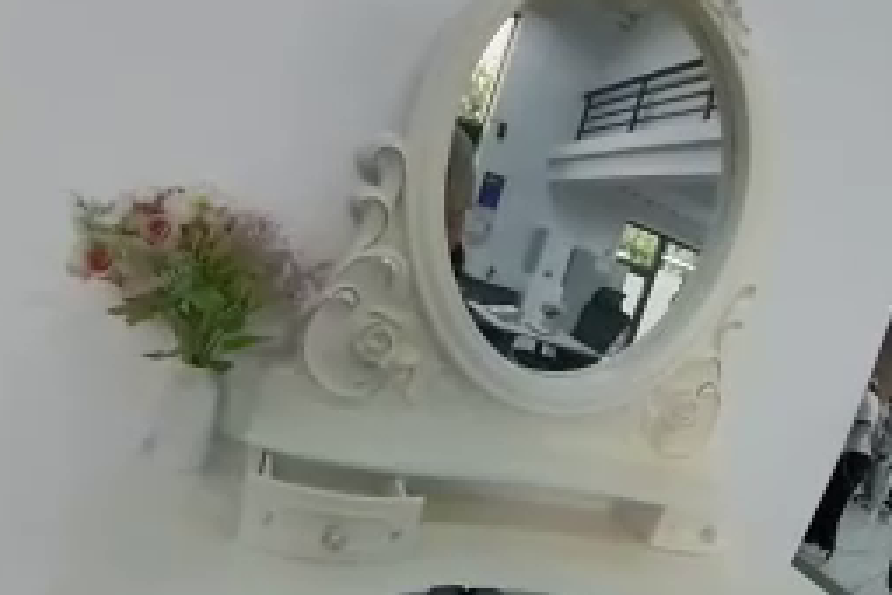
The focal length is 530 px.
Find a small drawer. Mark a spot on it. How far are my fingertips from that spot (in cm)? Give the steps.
Where the fingertips would meet: at (494, 589), depth ≈ 11.0 cm
Small drawer: at (344, 498), depth ≈ 48.5 cm
Ahead = object depth - fingertip depth = 48.5 - 11.0 = 37.5 cm
Right of the fingertips ≈ -11.7 cm
Down from the fingertips ≈ 9.1 cm
Straight-line distance = √(ahead² + right² + down²) = √(37.5² + (-11.7)² + 9.1²) = 40.3 cm
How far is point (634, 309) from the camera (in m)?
0.773
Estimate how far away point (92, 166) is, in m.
0.515
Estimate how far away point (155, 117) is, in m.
0.523
